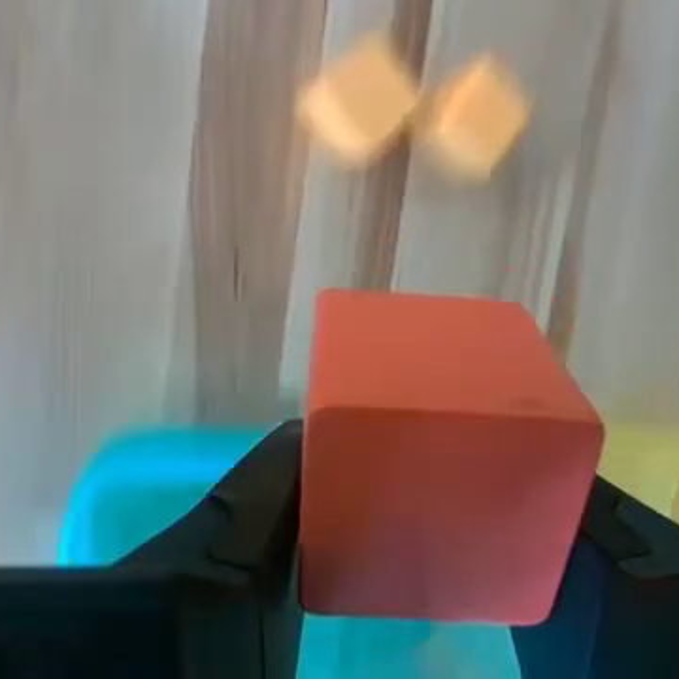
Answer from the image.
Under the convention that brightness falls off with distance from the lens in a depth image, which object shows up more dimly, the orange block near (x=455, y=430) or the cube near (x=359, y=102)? the cube
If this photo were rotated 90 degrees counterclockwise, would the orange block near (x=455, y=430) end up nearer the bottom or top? top
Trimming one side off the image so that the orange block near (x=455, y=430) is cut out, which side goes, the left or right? right
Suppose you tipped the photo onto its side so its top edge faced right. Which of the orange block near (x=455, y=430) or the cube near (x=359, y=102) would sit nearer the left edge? the orange block
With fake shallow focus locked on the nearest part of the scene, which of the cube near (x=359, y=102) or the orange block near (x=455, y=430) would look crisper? the orange block
